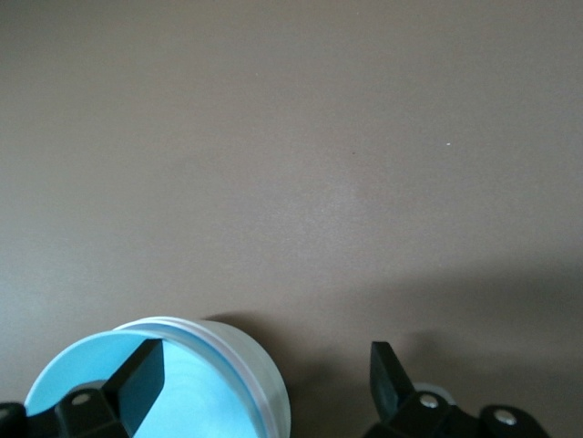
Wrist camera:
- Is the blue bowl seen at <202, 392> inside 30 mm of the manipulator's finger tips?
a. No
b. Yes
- a
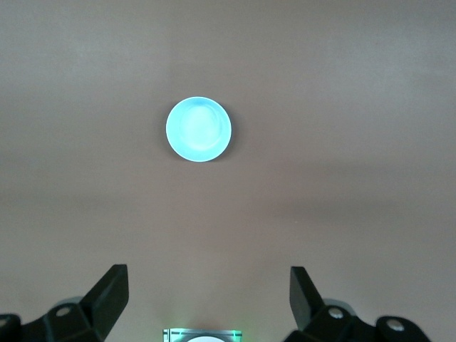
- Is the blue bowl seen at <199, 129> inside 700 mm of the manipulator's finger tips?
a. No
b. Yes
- b
